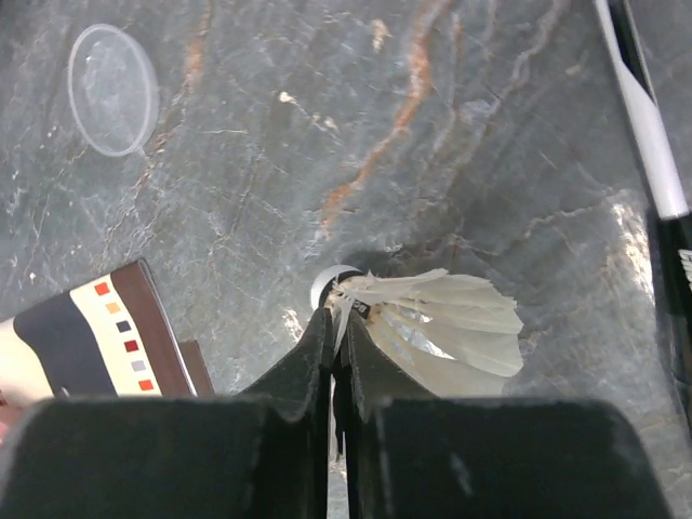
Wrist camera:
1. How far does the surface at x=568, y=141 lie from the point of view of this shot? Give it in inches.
~5.4 inches
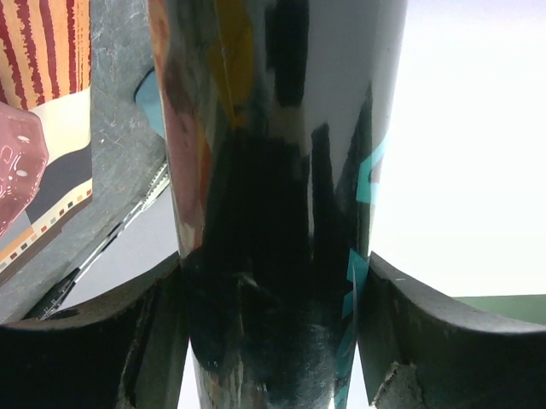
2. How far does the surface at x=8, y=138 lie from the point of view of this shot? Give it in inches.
~8.8 inches
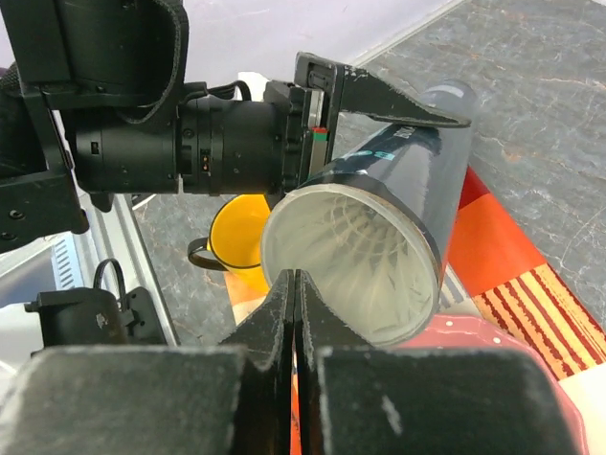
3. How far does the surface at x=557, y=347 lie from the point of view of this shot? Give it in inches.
~12.9 inches
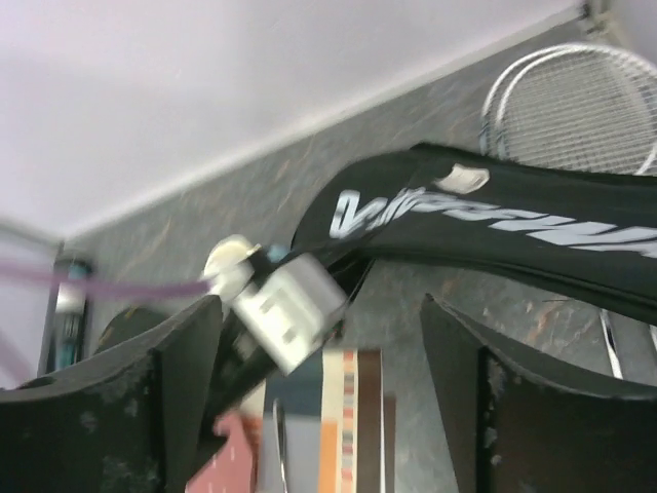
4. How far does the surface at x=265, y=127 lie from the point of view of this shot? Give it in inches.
~28.9 inches
